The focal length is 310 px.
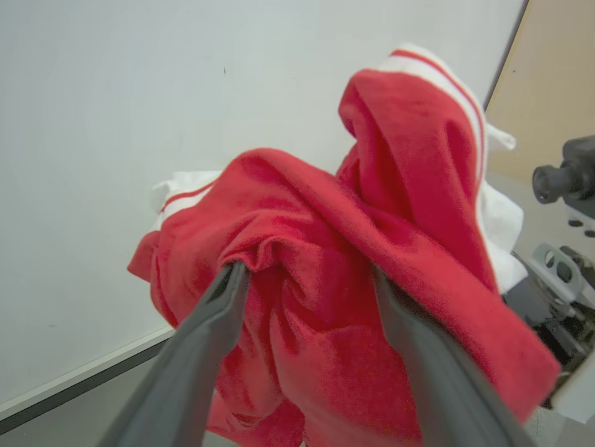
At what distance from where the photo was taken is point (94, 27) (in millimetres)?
354

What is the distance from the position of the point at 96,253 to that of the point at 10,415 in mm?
327

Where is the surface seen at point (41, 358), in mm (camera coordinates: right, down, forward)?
(-432, 228, 502)

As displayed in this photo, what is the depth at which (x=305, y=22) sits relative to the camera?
554mm

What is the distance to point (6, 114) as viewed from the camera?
336 mm

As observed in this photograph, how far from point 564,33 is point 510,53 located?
17.7 centimetres

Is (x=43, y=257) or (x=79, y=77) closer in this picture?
(x=79, y=77)

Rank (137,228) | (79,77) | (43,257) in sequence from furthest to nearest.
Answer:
(137,228)
(43,257)
(79,77)

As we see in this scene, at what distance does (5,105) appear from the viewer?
33.2 centimetres

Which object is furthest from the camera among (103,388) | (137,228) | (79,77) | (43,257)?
(103,388)

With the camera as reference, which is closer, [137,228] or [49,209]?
[49,209]

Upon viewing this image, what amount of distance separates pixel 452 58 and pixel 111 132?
102.5cm

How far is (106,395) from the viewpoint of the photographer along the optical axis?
59.6 centimetres

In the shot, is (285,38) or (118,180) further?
(285,38)

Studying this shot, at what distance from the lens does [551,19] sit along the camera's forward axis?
92.6 cm

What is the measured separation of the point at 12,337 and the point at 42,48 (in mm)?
421

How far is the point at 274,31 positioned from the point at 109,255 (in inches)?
18.76

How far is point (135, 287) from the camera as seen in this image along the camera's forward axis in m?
0.568

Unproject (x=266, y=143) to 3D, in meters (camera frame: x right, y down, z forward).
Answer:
(-0.064, -0.165, 0.624)

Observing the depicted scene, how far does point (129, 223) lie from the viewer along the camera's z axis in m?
0.503

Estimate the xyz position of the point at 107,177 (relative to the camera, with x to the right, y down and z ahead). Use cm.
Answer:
(-28.2, -6.8, 44.6)

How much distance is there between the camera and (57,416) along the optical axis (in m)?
0.550

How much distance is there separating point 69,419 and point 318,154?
2.429ft
